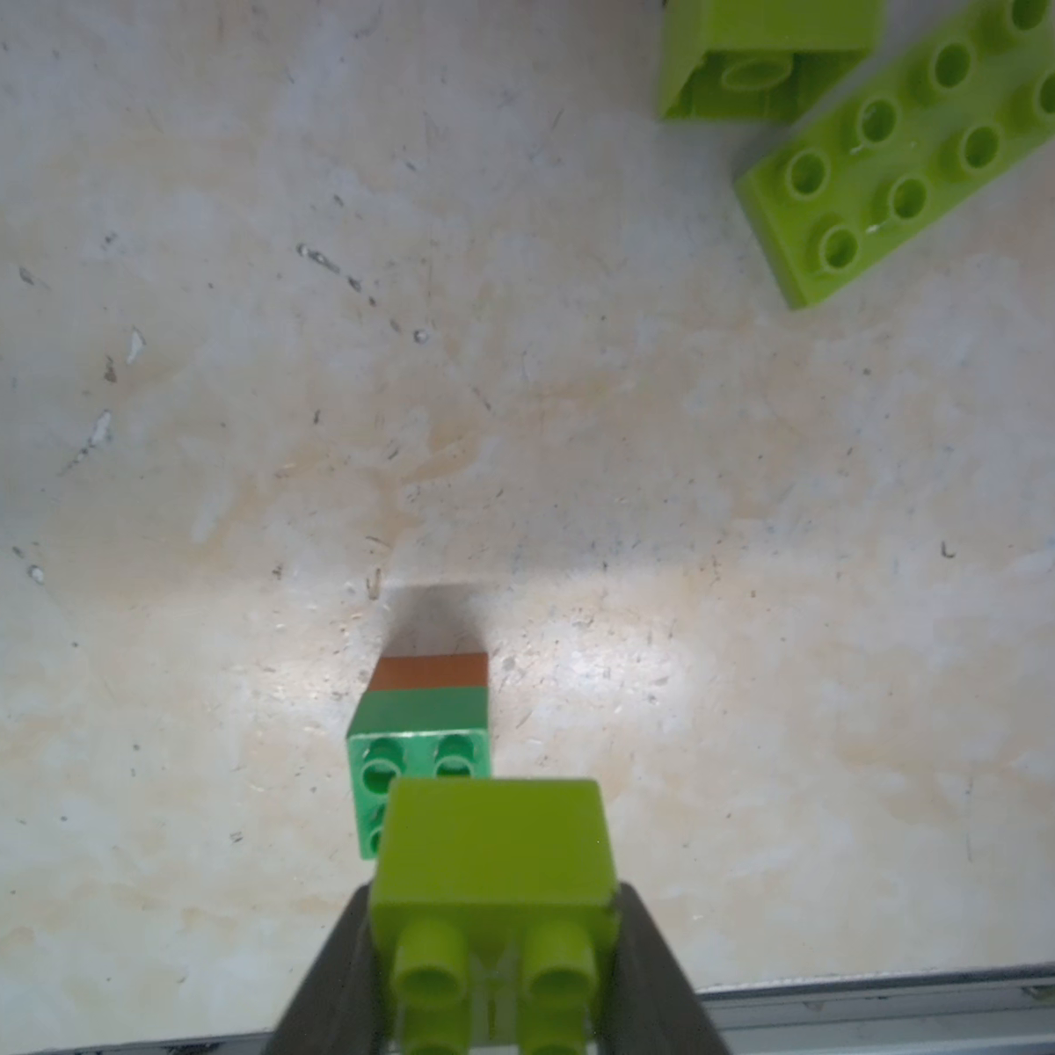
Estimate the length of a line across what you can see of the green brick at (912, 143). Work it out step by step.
True size: about 3.1 cm
Edges: (868, 82), (956, 205)
Size in the image = sqrt((956 - 868)^2 + (205 - 82)^2) = 151 px
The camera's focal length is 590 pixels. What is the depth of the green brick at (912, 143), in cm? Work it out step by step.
Depth = focal length * true size / size in the image = 590 * 3.1 / 151 = 12.1 cm
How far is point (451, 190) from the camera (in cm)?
13.8
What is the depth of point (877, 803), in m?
0.182
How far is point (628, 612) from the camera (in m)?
0.165
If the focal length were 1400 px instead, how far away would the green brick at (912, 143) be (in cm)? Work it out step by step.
Depth = focal length * true size / size in the image = 1400 * 3.1 / 151 = 28.7 cm
